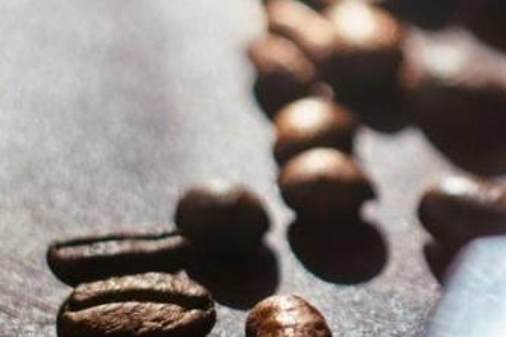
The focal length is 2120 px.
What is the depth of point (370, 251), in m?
0.159
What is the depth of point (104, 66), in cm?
17.9
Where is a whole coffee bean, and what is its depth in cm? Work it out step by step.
Location: (134, 318)
Endpoints: (56, 328), (215, 308)
Size in the image = √((215 - 56)² + (328 - 308)²) = 160 px
Actual size ≈ 1.1 cm
Distance = focal length · actual size / size in the image = 2120 · 1.1 / 160 = 14.6 cm
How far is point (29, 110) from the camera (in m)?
0.173
